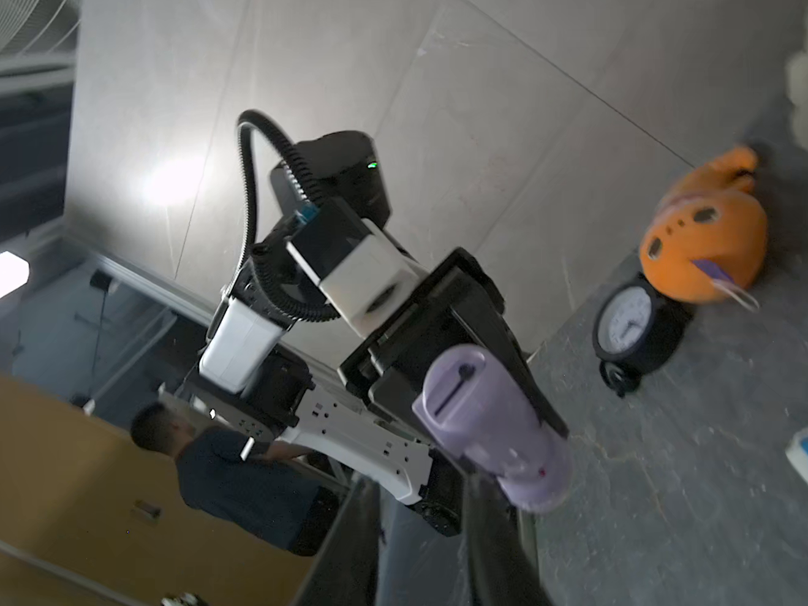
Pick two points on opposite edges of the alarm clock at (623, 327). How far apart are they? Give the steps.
Physical size ≈ 9.8 cm
Edge pixels: (601, 307), (663, 362)
Apparent size = √((663 - 601)² + (362 - 307)²) = 83 px
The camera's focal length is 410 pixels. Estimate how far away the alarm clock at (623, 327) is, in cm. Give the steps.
Distance = focal length × physical size / apparent size = 410 × 9.8 / 83 = 48.4 cm
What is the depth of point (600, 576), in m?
0.41
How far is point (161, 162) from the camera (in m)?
0.76
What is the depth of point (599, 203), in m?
0.70
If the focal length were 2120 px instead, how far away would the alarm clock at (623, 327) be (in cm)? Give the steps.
Distance = focal length × physical size / apparent size = 2120 × 9.8 / 83 = 250.3 cm
